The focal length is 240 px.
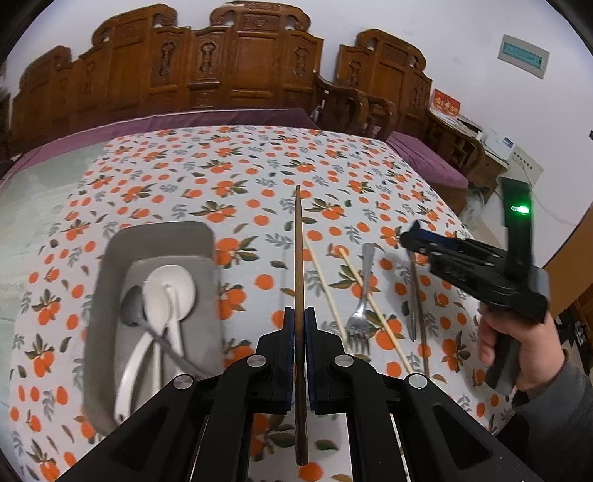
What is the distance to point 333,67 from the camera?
109.7cm

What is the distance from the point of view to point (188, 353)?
0.187 m

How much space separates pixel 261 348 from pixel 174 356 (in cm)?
14.0

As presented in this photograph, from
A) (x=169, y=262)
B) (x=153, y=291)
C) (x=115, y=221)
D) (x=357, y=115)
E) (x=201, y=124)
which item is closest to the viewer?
(x=153, y=291)

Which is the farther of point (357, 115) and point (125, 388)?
point (357, 115)

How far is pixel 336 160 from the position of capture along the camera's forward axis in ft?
1.700

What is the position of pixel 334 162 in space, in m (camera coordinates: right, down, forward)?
(0.084, -0.177, 0.510)

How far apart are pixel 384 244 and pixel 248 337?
0.243 m

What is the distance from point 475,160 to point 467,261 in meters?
1.247

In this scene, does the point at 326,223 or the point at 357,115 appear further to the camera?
the point at 357,115

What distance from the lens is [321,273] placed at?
0.932ft

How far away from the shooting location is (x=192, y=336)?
199 millimetres

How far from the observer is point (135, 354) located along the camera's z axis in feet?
0.501

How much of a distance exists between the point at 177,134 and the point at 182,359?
544mm

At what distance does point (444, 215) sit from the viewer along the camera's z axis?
46.2cm

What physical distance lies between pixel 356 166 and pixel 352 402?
531 millimetres

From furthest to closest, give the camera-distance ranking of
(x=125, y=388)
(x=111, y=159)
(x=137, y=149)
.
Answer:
(x=137, y=149) > (x=111, y=159) > (x=125, y=388)

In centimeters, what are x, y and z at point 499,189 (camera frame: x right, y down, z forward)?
(152.0, -41.7, 127.1)

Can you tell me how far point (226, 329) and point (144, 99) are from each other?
4.220 feet

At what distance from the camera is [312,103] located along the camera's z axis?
3.706 feet

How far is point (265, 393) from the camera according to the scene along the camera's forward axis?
0.202ft

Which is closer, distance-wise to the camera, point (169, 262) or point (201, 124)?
point (169, 262)

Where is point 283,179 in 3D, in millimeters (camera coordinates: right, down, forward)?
(-24, -111, 418)
